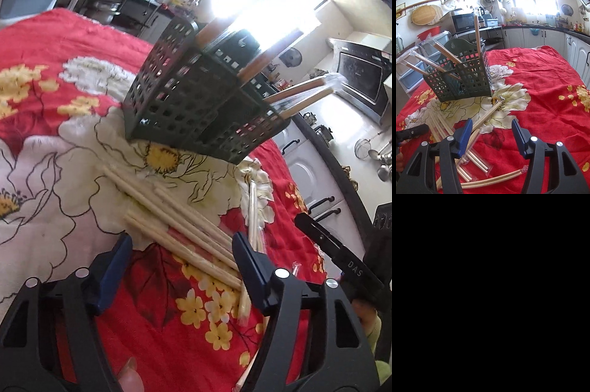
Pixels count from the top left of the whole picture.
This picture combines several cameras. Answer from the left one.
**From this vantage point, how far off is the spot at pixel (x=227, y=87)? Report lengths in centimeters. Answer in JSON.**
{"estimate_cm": 14.3}

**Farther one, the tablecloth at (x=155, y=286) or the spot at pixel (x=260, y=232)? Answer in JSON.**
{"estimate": "spot at pixel (x=260, y=232)"}

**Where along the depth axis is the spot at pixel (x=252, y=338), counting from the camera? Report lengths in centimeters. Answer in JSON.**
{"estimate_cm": 12.9}

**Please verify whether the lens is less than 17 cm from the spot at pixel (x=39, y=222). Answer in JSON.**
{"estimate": true}

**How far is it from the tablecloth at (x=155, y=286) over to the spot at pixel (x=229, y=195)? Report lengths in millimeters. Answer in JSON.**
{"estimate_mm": 136}

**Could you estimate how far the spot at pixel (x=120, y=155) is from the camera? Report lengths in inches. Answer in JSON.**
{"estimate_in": 5.5}

